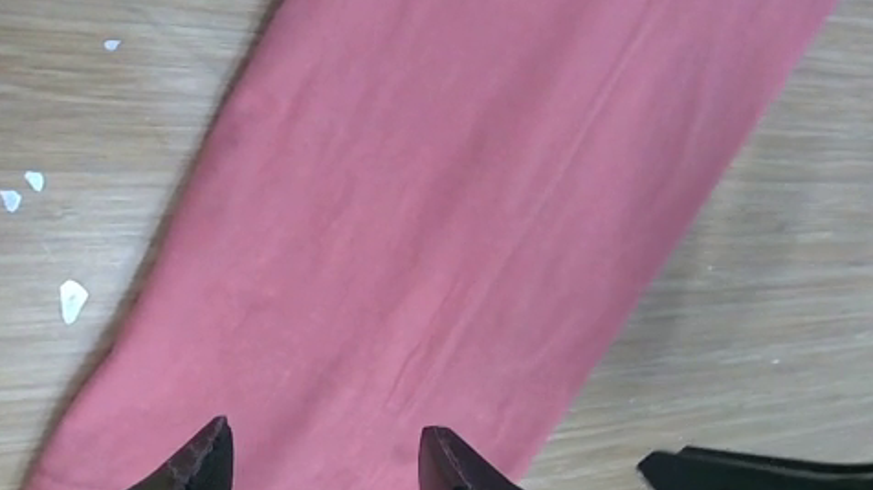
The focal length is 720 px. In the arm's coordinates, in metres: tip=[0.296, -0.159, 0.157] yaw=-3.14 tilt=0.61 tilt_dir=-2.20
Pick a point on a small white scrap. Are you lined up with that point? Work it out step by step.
Small white scrap: pixel (74, 296)
Spot straight below the gripper: (188, 251)
Error right in the image ≈ -0.043 m
Error up in the image ≈ -0.013 m
Image right, in the arm's axes = (cos(yaw), sin(yaw)) = (cos(-3.14), sin(-3.14)) = (-1.000, -0.002)
Image up, in the arm's axes = (-sin(yaw), cos(yaw)) = (0.002, -1.000)
Move = error right × image right + error up × image up = -0.043 × (-1.000, -0.002) + (-0.013) × (0.002, -1.000) = (0.043, 0.013) m
Target = tip + move = (0.296, -0.159) + (0.043, 0.013) = (0.339, -0.146) m
Length of the move = √(0.043² + 0.013²) = 0.045 m
Lined up (within 0.02 m)? 0.045 ≥ 0.02, so no
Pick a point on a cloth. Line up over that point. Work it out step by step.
Cloth: pixel (494, 100)
Spot straight below the gripper: (188, 251)
Error right in the image ≈ 0.128 m
Error up in the image ≈ 0.052 m
Image right, in the arm's axes = (cos(yaw), sin(yaw)) = (cos(-3.14), sin(-3.14)) = (-1.000, -0.002)
Image up, in the arm's axes = (-sin(yaw), cos(yaw)) = (0.002, -1.000)
Move = error right × image right + error up × image up = 0.128 × (-1.000, -0.002) + 0.052 × (0.002, -1.000) = (-0.128, -0.052) m
Target = tip + move = (0.296, -0.159) + (-0.128, -0.052) = (0.168, -0.211) m
Length of the move = √((-0.128)² + (-0.052)²) = 0.138 m
Lined up before moving (within 0.02 m)? 0.138 ≥ 0.02, so no
